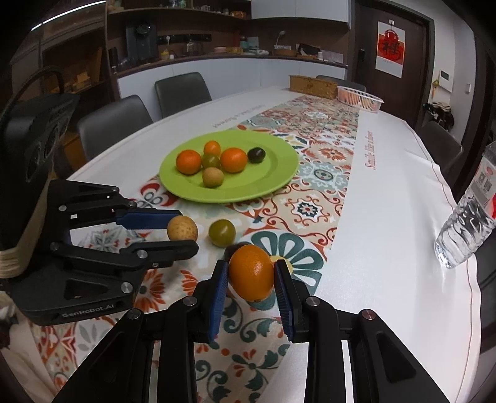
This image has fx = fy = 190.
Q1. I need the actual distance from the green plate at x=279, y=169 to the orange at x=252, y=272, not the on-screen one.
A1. Close to 18.9 cm.

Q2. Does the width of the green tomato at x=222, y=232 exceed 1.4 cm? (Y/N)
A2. Y

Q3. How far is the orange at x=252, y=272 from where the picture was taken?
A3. Somewhere near 11.0 cm.

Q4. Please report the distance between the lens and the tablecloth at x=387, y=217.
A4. Maybe 21.7 cm.

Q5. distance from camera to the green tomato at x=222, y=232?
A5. Its depth is about 18.0 cm.

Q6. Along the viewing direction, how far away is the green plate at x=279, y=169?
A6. Depth: 26.7 cm.

